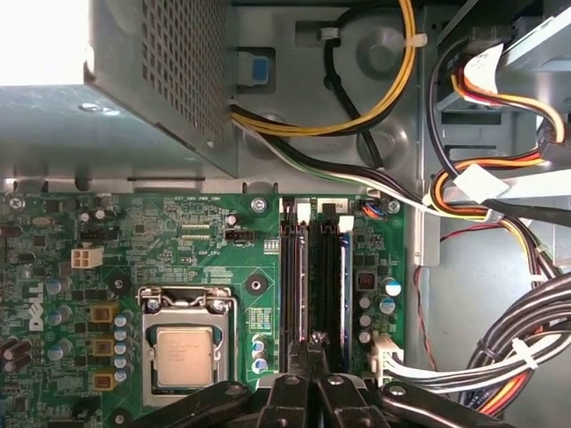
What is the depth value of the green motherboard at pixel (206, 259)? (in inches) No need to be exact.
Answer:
The camera is 8 inches from the green motherboard at pixel (206, 259).
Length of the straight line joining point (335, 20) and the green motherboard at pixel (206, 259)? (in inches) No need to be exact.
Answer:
Just about 6 inches.
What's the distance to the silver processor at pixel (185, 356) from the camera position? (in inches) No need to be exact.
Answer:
7 inches from the camera.
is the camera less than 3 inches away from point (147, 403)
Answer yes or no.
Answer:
no
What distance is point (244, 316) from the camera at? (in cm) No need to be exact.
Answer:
Close to 19 centimetres.
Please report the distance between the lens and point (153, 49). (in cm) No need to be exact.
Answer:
About 7 centimetres.
